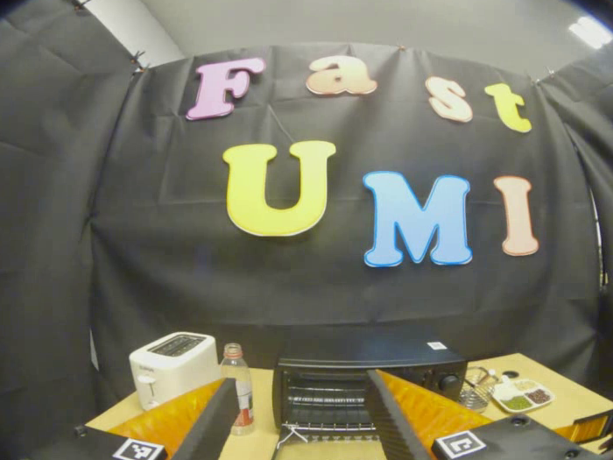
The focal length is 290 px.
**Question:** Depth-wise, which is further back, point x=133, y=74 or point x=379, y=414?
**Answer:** For point x=133, y=74 versus point x=379, y=414, the deeper object is point x=133, y=74.

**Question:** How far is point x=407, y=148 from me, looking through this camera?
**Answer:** Relative to the camera, point x=407, y=148 sits at a depth of 859 mm.

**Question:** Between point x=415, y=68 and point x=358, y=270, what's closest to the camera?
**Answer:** Between point x=415, y=68 and point x=358, y=270, the lens is nearest to point x=358, y=270.

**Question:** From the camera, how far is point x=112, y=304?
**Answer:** Along the camera's viewing axis, point x=112, y=304 is 780 mm out.

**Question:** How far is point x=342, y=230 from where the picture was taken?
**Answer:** The distance from the camera to point x=342, y=230 is 816 mm.

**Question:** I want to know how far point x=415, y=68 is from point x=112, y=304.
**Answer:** Straight-line distance, point x=415, y=68 to point x=112, y=304: 1556 mm.

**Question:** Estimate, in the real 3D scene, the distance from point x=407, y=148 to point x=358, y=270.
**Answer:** The estimated distance from point x=358, y=270 to point x=407, y=148 is 485 mm.

